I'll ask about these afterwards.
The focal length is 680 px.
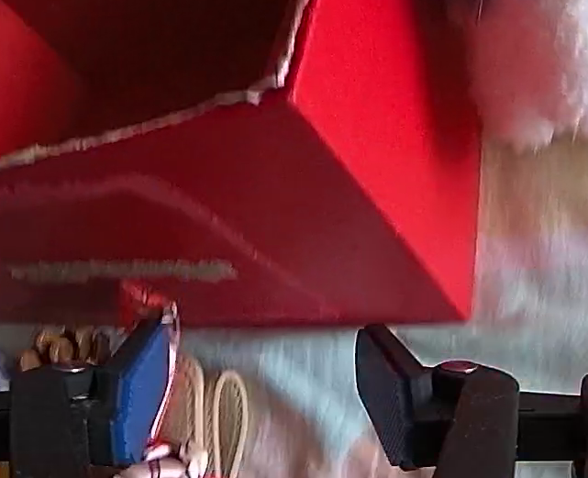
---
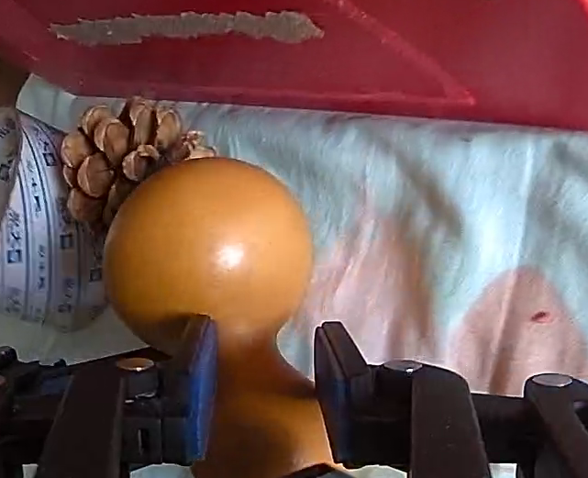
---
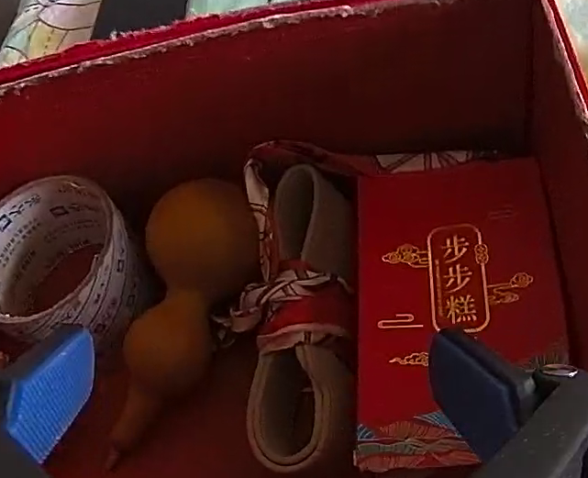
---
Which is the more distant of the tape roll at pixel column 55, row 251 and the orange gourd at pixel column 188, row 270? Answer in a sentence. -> The tape roll lies farther out.
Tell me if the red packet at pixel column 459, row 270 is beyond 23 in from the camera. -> No.
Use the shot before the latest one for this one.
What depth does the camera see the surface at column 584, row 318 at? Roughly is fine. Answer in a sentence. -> The surface at column 584, row 318 sits about 5 in away.
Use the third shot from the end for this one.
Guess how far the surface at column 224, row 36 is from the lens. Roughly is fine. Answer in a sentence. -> It's roughly 15 in from the lens.
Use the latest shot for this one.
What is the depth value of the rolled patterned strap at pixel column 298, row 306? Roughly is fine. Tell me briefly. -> Somewhere near 10 in.
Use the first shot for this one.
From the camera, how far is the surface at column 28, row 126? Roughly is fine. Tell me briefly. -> Estimated at 16 in.
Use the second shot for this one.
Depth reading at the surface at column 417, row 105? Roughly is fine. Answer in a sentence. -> It's about 7 in away.
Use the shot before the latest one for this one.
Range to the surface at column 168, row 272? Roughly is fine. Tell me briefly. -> Around 5 in.
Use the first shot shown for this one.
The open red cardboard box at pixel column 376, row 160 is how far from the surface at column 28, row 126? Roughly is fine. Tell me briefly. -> approx 12 in
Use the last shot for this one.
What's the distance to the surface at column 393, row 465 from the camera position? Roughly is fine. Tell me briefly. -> 9 in from the camera.
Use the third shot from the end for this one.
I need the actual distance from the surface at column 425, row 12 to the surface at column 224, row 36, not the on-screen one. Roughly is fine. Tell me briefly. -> 7 in or so.
